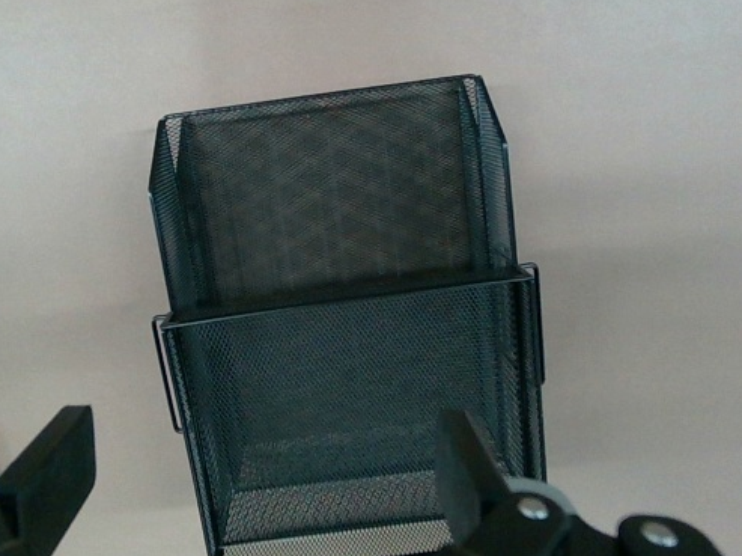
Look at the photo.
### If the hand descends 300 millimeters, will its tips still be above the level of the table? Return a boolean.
true

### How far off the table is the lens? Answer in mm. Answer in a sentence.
The lens's height over the table is 515 millimeters.

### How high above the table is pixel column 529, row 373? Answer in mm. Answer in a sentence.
Relative to the table, the height of pixel column 529, row 373 is 137 millimeters.

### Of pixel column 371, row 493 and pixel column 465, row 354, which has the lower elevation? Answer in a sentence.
The one that's lower is pixel column 465, row 354.

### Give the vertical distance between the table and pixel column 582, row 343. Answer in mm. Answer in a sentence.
Relative to the table, the height of pixel column 582, row 343 is 0 millimeters.

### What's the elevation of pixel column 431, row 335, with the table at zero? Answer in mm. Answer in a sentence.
Pixel column 431, row 335 is 17 millimeters above the table.

